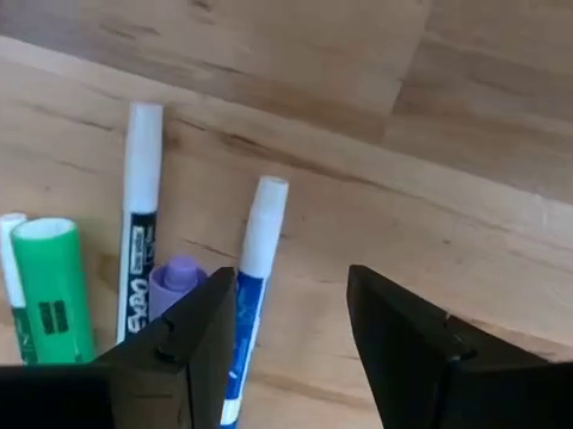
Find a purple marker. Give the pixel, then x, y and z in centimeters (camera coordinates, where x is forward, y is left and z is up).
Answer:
[173,286], at (11.9, 3.5, -2.3)

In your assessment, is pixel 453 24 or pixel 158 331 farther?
pixel 453 24

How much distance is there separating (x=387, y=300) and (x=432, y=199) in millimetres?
45

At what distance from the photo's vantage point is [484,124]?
4.32 inches

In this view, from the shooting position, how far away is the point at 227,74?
105mm

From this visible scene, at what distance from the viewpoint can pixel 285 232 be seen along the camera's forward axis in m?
0.121

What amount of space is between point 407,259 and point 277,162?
0.164 ft

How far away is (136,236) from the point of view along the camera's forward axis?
4.45 inches

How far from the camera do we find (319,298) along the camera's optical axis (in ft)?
0.423

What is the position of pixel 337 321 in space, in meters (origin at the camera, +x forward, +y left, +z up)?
(0.131, -0.017, -0.036)

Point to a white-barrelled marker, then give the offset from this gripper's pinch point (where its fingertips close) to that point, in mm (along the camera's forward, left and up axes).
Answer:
[139,215], offset (1, 45, 19)

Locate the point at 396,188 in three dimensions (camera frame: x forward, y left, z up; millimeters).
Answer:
(116, -32, 7)

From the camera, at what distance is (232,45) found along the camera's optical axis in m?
0.102

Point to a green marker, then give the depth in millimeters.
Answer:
[50, 286], 113 millimeters

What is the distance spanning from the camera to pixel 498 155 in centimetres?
11.2

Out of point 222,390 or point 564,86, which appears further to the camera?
point 564,86

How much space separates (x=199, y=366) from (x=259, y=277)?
5.4 centimetres

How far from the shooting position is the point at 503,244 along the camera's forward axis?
120mm

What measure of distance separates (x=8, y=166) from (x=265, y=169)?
0.080 m

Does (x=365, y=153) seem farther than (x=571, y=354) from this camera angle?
No
